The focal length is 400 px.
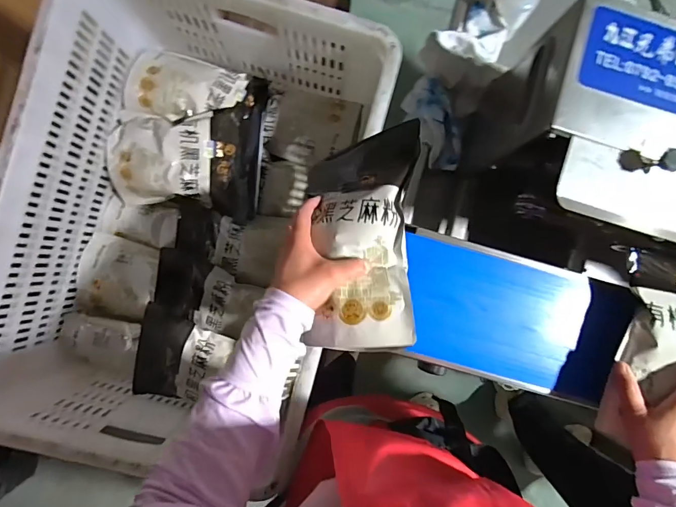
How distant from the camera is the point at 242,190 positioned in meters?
0.646

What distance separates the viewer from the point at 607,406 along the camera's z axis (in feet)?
1.422

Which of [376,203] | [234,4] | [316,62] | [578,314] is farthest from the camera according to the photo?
[316,62]

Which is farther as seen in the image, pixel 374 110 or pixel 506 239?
pixel 506 239

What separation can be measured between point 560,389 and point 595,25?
386 millimetres

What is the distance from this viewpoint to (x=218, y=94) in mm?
653

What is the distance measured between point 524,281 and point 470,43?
13.12 inches

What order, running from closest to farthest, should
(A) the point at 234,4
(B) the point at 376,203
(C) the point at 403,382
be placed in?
(B) the point at 376,203 < (A) the point at 234,4 < (C) the point at 403,382

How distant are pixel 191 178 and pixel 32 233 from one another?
0.723 feet

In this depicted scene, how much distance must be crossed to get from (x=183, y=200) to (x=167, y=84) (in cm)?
18.5

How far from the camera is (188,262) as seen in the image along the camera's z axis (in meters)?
0.625

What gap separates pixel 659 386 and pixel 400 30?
1.337 meters

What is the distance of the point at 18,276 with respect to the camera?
54.0cm

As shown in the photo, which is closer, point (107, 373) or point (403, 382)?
point (107, 373)

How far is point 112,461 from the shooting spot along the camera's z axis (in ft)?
1.573

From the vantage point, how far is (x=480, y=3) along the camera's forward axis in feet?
1.943

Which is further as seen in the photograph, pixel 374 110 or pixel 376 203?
pixel 374 110

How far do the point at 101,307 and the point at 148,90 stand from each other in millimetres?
363

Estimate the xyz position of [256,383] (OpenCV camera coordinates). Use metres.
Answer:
(-0.072, 0.115, 0.350)

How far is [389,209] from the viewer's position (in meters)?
0.412

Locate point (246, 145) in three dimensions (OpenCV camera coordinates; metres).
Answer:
(-0.143, -0.169, 0.636)

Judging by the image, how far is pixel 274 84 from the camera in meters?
0.705

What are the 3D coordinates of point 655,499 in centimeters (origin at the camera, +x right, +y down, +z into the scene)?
(30.5, 23.6, 36.8)
